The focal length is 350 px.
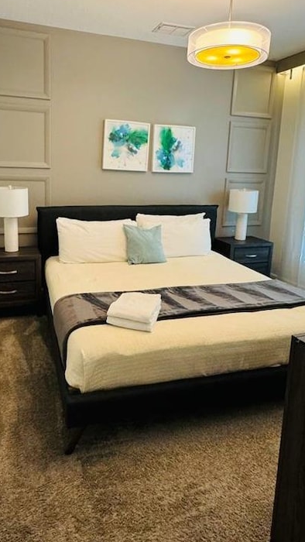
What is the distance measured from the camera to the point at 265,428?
227 centimetres

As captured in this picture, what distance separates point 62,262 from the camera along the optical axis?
331 centimetres

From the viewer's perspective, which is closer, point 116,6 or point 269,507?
point 269,507

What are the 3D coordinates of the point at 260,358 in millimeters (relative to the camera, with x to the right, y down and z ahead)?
(613, 489, 2191)

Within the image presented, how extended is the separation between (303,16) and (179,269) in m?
2.52

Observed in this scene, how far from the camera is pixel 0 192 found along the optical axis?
305cm

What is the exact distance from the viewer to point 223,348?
209cm

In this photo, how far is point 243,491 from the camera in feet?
6.02

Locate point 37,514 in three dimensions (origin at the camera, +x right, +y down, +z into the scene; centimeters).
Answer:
(-50, 103, 160)

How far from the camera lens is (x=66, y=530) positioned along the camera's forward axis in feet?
5.10

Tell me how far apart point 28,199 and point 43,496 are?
2.59 meters

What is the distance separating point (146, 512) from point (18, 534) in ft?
1.76

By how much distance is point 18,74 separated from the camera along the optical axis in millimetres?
3219

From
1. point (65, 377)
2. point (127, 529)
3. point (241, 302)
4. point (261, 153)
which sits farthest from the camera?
point (261, 153)

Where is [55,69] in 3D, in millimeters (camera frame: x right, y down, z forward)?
(-1000, -2084, 3344)

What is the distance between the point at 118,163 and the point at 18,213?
1300 millimetres

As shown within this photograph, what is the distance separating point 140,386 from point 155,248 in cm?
170

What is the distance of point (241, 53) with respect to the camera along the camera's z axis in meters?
2.15

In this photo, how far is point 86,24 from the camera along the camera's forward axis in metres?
3.18

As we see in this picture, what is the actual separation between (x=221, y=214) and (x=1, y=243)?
2.72 m

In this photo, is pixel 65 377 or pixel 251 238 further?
pixel 251 238

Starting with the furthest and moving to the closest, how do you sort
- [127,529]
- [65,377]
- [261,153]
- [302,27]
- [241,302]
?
1. [261,153]
2. [302,27]
3. [241,302]
4. [65,377]
5. [127,529]

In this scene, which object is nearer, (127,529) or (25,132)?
(127,529)
